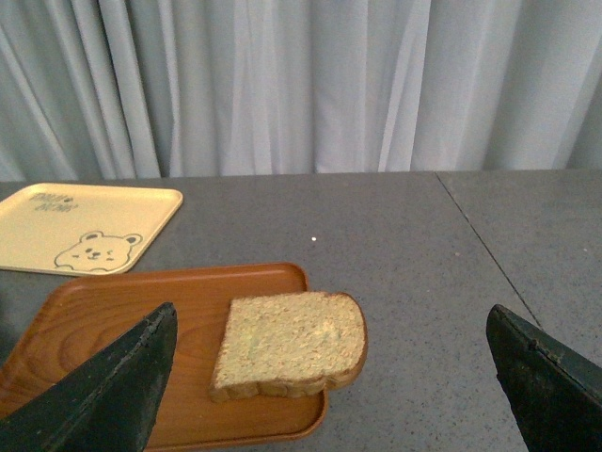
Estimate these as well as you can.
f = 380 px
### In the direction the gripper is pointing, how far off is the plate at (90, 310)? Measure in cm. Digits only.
24.7

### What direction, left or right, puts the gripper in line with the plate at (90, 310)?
left

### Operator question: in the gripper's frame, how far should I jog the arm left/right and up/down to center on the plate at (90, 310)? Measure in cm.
25.1 left; 22.4 down

